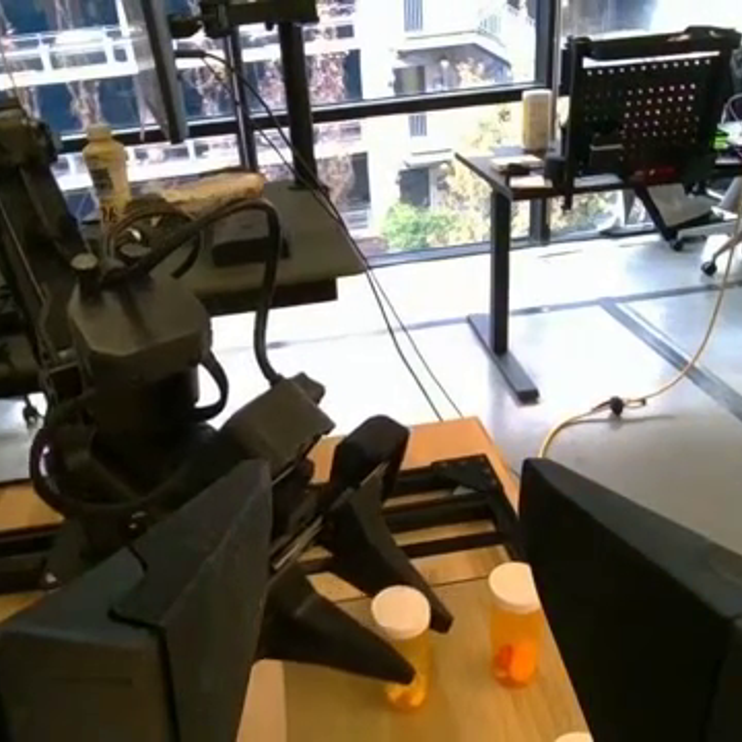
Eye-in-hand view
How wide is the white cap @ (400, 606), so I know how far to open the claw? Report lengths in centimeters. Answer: I'd estimate 2.6 centimeters.
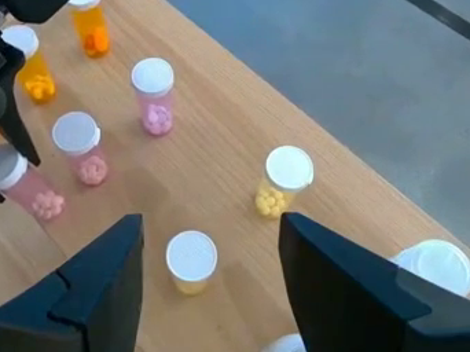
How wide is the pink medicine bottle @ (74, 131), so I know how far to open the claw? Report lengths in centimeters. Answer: I'd estimate 2.2 centimeters.
